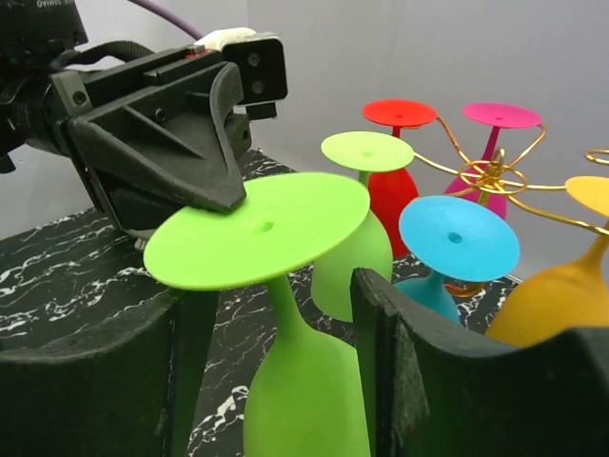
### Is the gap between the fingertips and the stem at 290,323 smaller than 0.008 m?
no

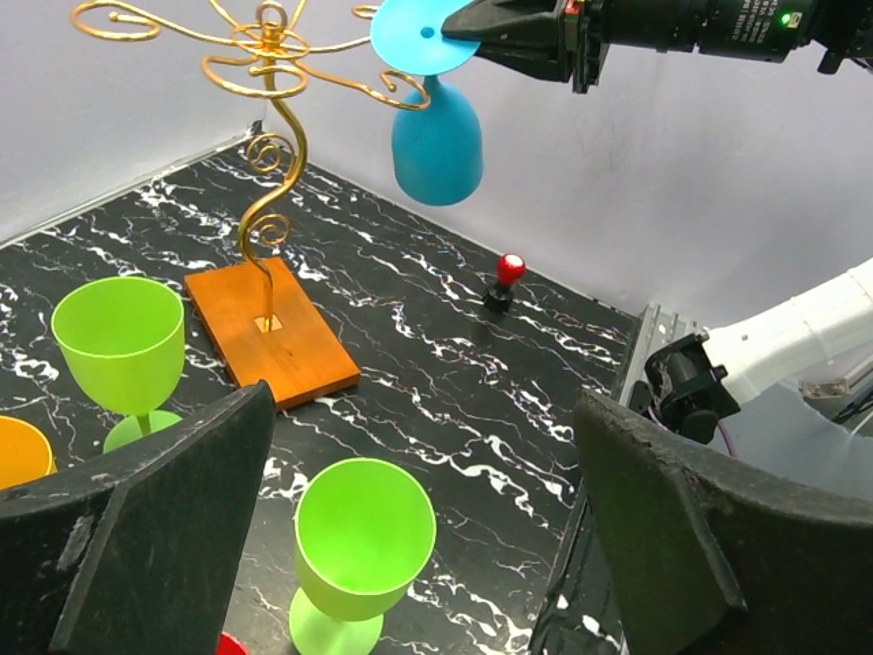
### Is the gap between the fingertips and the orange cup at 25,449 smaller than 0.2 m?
no

